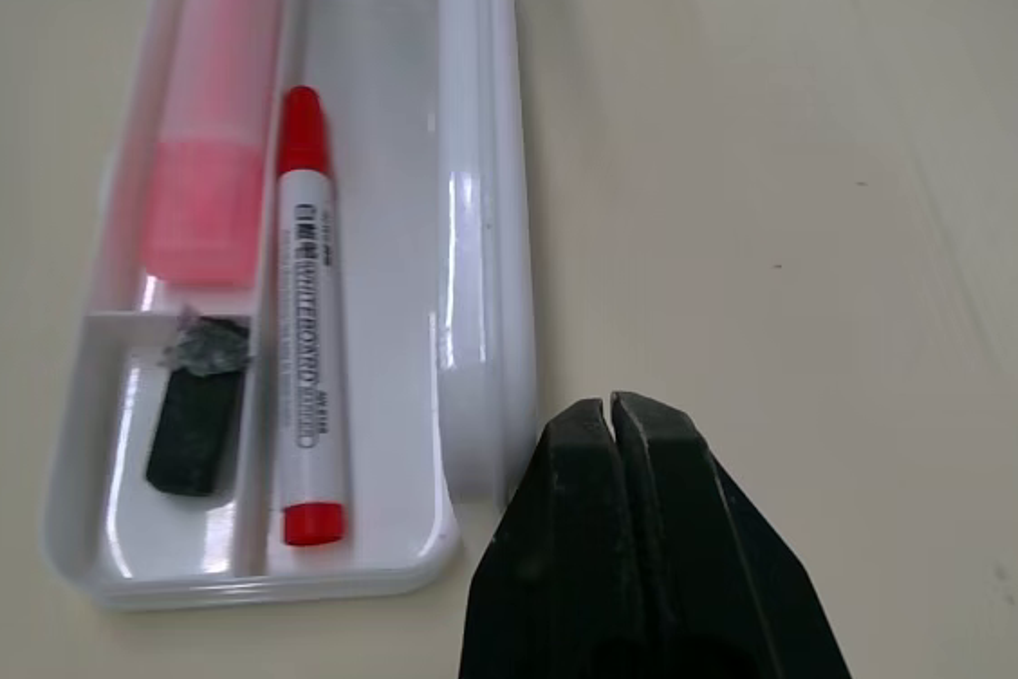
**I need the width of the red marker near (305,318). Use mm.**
My estimate is 14 mm.

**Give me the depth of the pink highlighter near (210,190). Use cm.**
It's 17.9 cm away.

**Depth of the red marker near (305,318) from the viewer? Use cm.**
The red marker near (305,318) sits about 17.2 cm away.

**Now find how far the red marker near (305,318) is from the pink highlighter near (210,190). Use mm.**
Roughly 43 mm.

